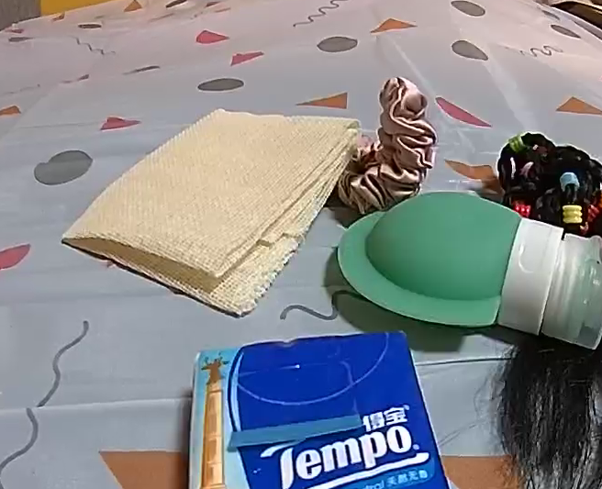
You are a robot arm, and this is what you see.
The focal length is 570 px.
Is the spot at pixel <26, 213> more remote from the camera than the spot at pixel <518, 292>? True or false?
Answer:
true
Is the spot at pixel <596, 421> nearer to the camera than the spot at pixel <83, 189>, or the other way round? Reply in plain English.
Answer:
The spot at pixel <596, 421> is closest.
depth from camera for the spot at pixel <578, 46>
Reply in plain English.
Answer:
About 45.2 cm.
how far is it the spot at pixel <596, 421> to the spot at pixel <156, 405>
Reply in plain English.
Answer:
About 12.4 cm apart.
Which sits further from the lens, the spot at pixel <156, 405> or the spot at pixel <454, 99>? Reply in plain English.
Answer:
Looks like the spot at pixel <454, 99>.
